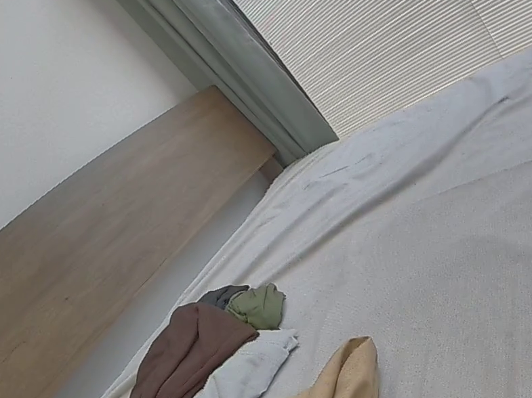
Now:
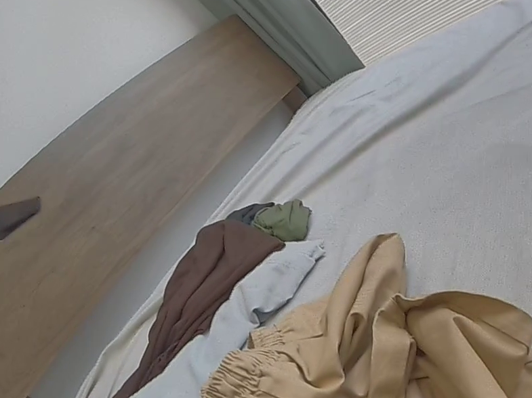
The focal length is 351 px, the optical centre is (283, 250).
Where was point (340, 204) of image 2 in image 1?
[314, 291]
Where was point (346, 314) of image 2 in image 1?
out of view
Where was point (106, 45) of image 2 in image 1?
[87, 111]
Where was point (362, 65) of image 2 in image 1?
[335, 137]
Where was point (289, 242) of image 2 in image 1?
[262, 331]
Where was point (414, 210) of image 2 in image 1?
[386, 304]
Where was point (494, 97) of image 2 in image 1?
[463, 184]
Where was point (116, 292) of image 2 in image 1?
[88, 365]
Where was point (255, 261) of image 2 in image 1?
[229, 350]
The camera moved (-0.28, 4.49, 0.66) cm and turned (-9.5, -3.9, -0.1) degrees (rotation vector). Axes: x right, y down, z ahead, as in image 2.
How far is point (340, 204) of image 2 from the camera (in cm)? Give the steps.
Match in image 1: (314, 291)
Lens distortion: small
With the camera's turn undone = (314, 291) rotated by (9.5, 3.9, 0.1) degrees = (338, 233)
Shift in y = 233 - 204 = 29 px
Pixels from centre = 233 - 250 = -17 px
Depth = (focal length * move down - pixels from centre * move ahead) / shift = (351 * 4.49 - (-17) * 0.66) / 29 = (1575.99 - (-11.22)) / 29 = 1587.21 / 29 = 54.7 cm
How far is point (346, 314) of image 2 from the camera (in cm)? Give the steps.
Match in image 1: out of view, so can't triangulate
Depth by eye: about 24.1 cm
